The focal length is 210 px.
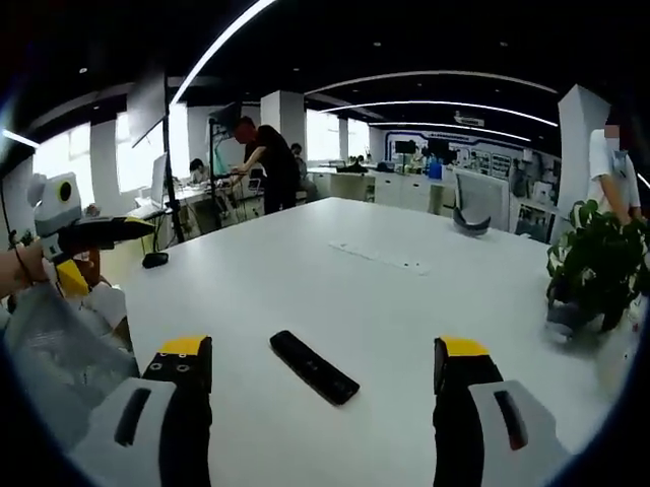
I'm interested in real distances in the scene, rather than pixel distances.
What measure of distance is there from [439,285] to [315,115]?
17.334 feet

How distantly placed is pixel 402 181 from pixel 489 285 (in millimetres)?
2339

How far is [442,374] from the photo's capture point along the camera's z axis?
7.0 centimetres

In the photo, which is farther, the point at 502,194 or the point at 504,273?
the point at 502,194

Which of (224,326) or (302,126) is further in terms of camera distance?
(302,126)

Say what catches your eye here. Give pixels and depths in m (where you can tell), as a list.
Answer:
- flat white strip (378,258): 0.554 m
- plant (599,266)
- table (335,294): 0.418 m

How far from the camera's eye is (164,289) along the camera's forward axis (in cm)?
41.2

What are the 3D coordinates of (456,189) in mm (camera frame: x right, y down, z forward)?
(866, -349, 1162)

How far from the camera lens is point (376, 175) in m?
2.738

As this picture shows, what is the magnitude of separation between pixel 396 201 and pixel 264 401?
2.703 meters

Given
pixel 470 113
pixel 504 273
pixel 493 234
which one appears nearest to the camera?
pixel 504 273

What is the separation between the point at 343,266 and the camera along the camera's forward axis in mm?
521

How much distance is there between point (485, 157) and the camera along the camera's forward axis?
12.060 ft

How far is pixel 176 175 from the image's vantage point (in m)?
3.419

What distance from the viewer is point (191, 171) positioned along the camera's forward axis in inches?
125.59

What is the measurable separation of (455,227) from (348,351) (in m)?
0.728

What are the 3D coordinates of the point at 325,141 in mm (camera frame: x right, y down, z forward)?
(55, -2547, 4939)

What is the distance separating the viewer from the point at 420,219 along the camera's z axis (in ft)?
2.850
